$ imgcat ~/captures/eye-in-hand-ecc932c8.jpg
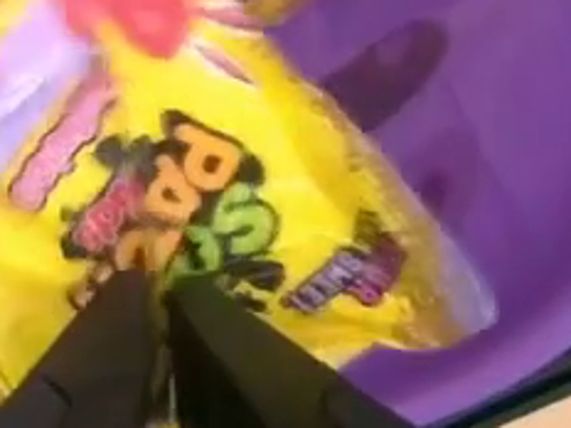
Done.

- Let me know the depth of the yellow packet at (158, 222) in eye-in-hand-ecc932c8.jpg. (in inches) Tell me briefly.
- 4.1 inches or so.
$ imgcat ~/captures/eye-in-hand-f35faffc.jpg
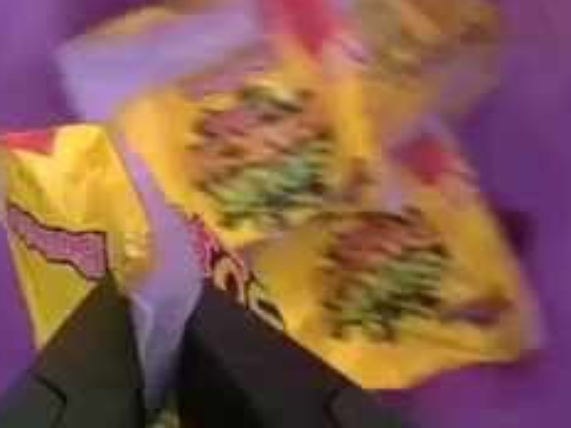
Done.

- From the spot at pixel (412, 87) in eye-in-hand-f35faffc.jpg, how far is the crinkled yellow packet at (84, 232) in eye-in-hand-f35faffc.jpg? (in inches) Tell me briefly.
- Looks like 5.4 inches.
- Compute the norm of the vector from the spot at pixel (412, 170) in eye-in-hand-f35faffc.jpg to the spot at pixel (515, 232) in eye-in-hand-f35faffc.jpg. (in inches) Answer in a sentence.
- I'd say 1.3 inches.
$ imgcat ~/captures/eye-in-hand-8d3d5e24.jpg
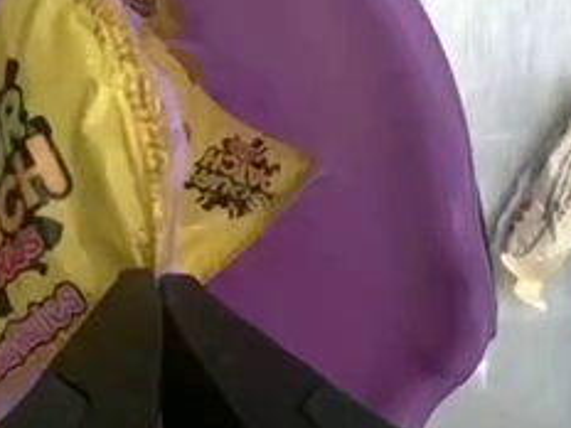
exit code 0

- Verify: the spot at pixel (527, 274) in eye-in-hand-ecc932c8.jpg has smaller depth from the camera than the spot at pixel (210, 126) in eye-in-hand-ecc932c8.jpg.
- nope
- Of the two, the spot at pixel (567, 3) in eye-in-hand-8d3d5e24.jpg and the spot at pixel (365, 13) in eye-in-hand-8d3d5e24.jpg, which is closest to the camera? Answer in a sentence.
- The spot at pixel (365, 13) in eye-in-hand-8d3d5e24.jpg is closest.
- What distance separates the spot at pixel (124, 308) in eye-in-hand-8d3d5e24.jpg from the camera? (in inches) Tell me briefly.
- Somewhere near 3.5 inches.
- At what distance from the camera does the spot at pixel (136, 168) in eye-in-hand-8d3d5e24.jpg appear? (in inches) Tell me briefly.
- Roughly 4.5 inches from the viewpoint.
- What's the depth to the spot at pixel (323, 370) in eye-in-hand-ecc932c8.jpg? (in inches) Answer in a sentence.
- It's roughly 3.1 inches from the lens.
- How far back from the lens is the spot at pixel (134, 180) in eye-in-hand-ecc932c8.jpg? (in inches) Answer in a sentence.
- It's 4.1 inches away.
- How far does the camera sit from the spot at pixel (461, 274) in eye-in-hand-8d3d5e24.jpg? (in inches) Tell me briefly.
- 6.2 inches or so.
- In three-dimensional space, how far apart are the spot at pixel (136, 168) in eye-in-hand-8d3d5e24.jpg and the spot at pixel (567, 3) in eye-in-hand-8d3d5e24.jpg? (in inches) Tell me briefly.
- Approximately 8.9 inches.
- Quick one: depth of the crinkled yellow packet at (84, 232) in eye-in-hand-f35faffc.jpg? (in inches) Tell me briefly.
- Roughly 4.1 inches.
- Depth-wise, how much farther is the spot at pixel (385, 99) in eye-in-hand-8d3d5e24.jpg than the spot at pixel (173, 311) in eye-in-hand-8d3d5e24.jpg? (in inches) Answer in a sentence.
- Depth difference is 2.7 inches.
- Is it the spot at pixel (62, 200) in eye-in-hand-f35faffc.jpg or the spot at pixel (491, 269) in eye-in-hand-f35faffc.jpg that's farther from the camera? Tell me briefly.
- Farther: the spot at pixel (491, 269) in eye-in-hand-f35faffc.jpg
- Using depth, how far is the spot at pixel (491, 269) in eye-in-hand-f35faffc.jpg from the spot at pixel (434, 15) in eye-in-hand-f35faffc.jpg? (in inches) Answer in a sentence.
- It's about 2.7 inches.
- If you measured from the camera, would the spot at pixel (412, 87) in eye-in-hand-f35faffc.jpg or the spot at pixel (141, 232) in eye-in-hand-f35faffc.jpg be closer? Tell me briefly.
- Going with the spot at pixel (141, 232) in eye-in-hand-f35faffc.jpg.
